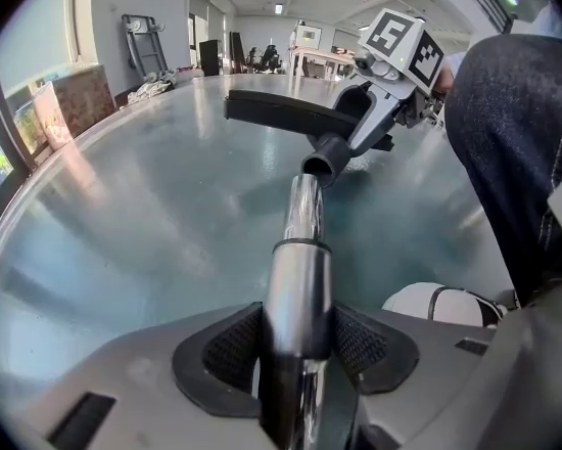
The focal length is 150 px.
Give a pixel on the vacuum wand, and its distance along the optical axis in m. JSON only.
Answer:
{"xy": [302, 213], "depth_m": 0.110}

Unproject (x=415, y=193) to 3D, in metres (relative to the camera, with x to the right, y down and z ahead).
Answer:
(0.227, -0.054, 0.206)

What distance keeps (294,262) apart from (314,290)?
0.068ft

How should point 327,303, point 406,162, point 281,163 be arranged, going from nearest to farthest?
point 327,303 < point 281,163 < point 406,162

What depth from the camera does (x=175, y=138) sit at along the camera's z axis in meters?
0.269

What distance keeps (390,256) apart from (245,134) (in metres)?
0.311

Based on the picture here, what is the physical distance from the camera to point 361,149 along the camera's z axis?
0.176 m

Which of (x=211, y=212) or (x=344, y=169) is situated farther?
(x=344, y=169)

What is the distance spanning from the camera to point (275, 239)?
0.142 meters

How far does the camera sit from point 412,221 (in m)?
0.169

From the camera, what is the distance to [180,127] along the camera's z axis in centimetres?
30.9

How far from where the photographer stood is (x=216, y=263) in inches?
4.94

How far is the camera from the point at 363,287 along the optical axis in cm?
12.2

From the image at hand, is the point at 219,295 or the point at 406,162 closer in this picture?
the point at 219,295

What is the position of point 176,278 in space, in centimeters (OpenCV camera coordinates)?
(-9.1, 4.6, 11.8)

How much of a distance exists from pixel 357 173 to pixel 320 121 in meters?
0.103

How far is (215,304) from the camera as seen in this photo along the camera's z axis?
0.373 feet

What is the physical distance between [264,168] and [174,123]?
1.152ft
